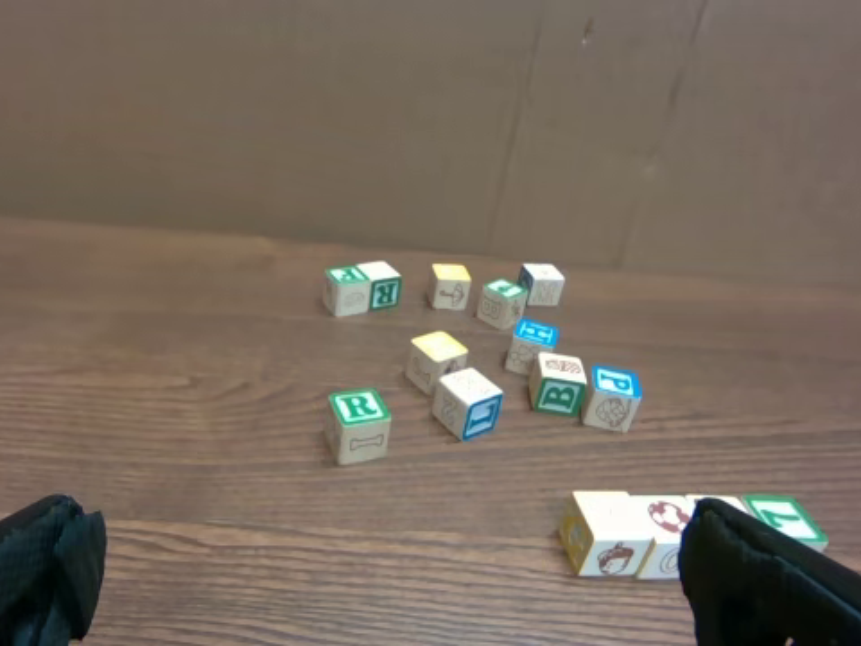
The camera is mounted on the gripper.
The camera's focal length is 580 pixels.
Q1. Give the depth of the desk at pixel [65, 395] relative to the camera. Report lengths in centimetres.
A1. Approximately 36.3 cm.

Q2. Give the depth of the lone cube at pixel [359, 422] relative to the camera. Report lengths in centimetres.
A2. Approximately 32.4 cm.

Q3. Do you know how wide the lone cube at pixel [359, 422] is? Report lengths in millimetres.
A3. I'd say 35 mm.

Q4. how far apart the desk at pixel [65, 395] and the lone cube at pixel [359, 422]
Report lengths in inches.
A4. About 7.5 in apart.

